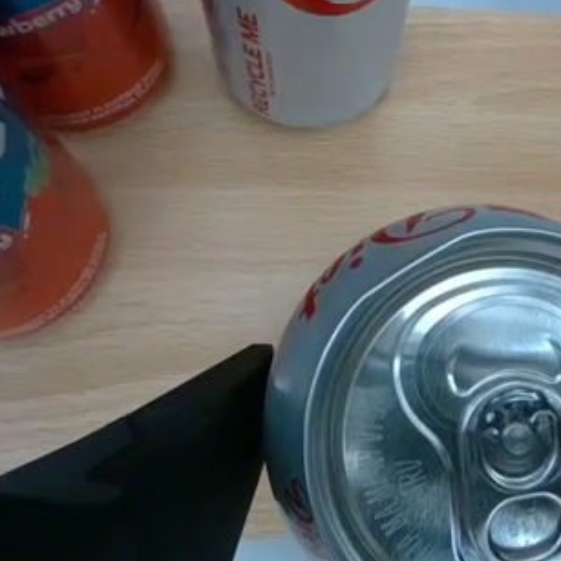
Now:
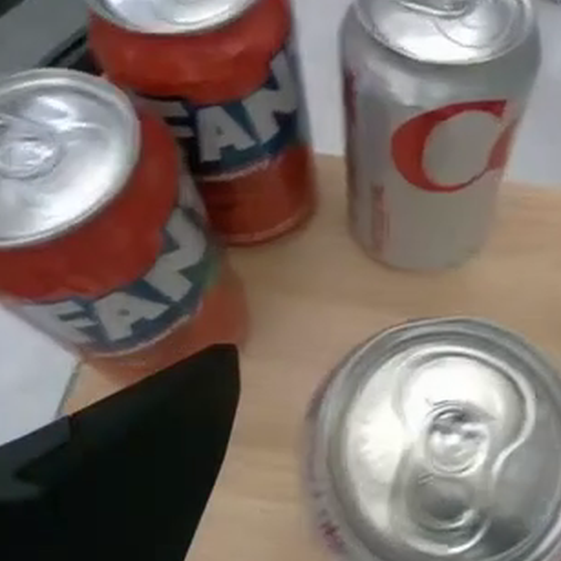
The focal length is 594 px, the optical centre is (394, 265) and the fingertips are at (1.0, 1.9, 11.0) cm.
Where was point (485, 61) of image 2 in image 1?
out of view
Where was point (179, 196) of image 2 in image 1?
out of view
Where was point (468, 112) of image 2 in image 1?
out of view
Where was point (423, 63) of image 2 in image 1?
out of view
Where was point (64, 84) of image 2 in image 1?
out of view
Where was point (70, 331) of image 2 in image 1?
out of view
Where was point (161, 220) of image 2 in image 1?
out of view
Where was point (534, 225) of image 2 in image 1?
[441, 56]
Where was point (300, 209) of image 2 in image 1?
[151, 69]
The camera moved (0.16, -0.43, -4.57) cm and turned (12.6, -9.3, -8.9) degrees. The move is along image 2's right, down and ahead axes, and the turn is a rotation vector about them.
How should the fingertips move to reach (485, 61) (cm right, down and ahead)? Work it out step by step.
Match in image 1: out of view, so can't triangulate
Depth by eye ≈ 16.7 cm
Right of the camera = (x - centre x) · depth / focal length = (485 - 394) · 16.7 / 594 = 2.6 cm
Down from the camera = (y - centre y) · depth / focal length = (61 - 265) · 16.7 / 594 = -5.7 cm
Offset = (right, down, depth) - fingertips = (2.6, -5.7, 16.7) - (1.0, 1.9, 11.0) = (1.6, -7.6, 5.7) cm
Between the fingers? no
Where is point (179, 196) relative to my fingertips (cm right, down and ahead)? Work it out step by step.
Match in image 1: out of view, so can't triangulate
Depth by eye ≈ 16.4 cm
Right of the camera = (x - centre x) · depth / focal length = (179 - 394) · 16.4 / 594 = -5.9 cm
Down from the camera = (y - centre y) · depth / focal length = (196 - 265) · 16.4 / 594 = -1.9 cm
Offset = (right, down, depth) - fingertips = (-5.9, -1.9, 16.4) - (1.0, 1.9, 11.0) = (-6.9, -3.8, 5.4) cm
Between the fingers? no
